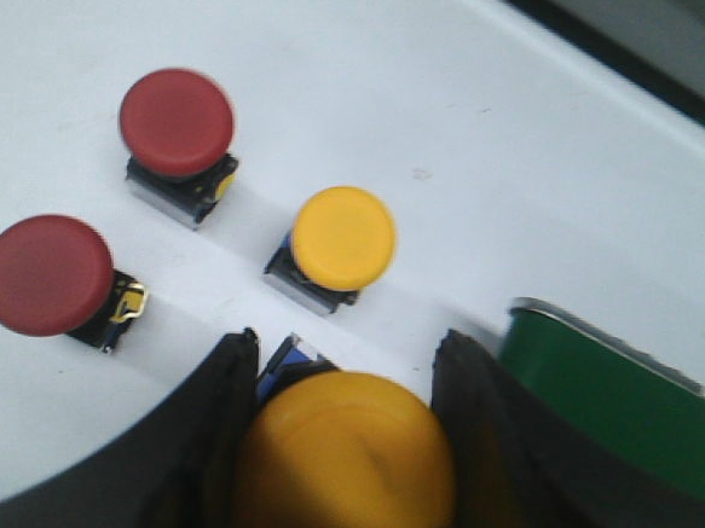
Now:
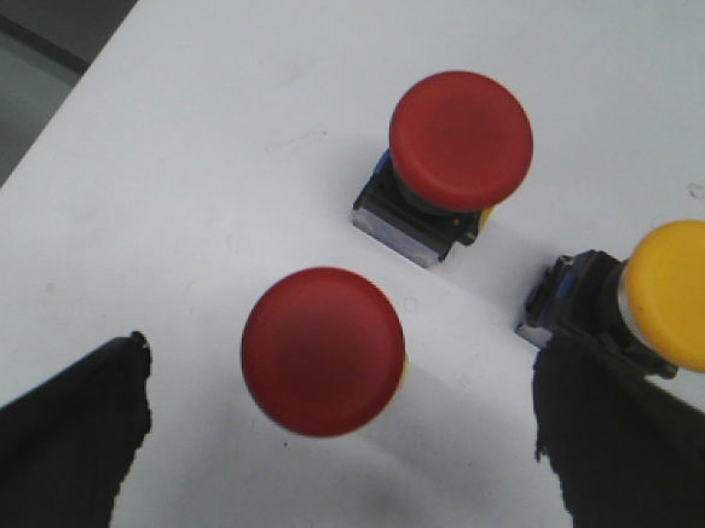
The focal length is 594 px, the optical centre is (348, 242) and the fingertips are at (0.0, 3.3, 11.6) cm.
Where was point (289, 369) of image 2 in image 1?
[12, 286]
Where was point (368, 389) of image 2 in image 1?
[73, 300]
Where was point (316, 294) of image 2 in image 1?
[39, 232]
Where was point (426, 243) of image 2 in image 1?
[180, 207]
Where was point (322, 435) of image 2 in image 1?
[39, 334]
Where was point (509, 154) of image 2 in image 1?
[209, 132]
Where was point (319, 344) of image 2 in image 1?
[38, 269]
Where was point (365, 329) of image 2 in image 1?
[76, 257]
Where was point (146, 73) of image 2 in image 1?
out of view
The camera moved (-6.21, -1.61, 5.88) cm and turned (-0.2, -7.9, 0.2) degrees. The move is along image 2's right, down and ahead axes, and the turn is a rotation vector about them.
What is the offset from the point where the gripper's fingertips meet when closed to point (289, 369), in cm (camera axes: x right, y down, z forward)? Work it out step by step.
In image 1: (12, 286)
Lens distortion: small
Without the rotation = (12, 286) rotated by (0.2, 7.9, -0.2) degrees = (113, 282)
Disparity in x = 113 - 289 = -176 px
Pixels from centre = 113 - 348 = -235 px
Depth = (focal length · move right - pixels from centre · move ahead) / disparity = (594 · (-6.21) - (-235) · 5.88) / (-176) = (-3688.74 - (-1381.8)) / (-176) = -2306.94 / (-176) = 13.1 cm
Right of the camera = (x - centre x) · depth / focal length = (289 - 348) · 13.1 / 594 = -1.3 cm
Down from the camera = (y - centre y) · depth / focal length = (369 - 242) · 13.1 / 594 = 2.8 cm
Offset = (right, down, depth) - fingertips = (-1.3, 2.8, 13.1) - (0.0, 3.3, 11.6) = (-1.3, -0.5, 1.5) cm
If I closed now, would that point be between the fingertips? no
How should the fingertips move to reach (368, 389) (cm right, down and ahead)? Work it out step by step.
In image 1: (73, 300)
Lens distortion: small
Without the rotation = (73, 300) rotated by (0.2, 7.9, -0.2) degrees = (167, 296)
Disparity in x = 167 - 368 = -201 px
Pixels from centre = 167 - 348 = -181 px
Depth = (focal length · move right - pixels from centre · move ahead) / disparity = (594 · (-6.21) - (-181) · 5.88) / (-201) = (-3688.74 - (-1064.28)) / (-201) = -2624.46 / (-201) = 13.1 cm
Right of the camera = (x - centre x) · depth / focal length = (368 - 348) · 13.1 / 594 = 0.4 cm
Down from the camera = (y - centre y) · depth / focal length = (389 - 242) · 13.1 / 594 = 3.2 cm
Offset = (right, down, depth) - fingertips = (0.4, 3.2, 13.1) - (0.0, 3.3, 11.6) = (0.4, -0.1, 1.5) cm
If I closed now, would that point be between the fingertips? maybe
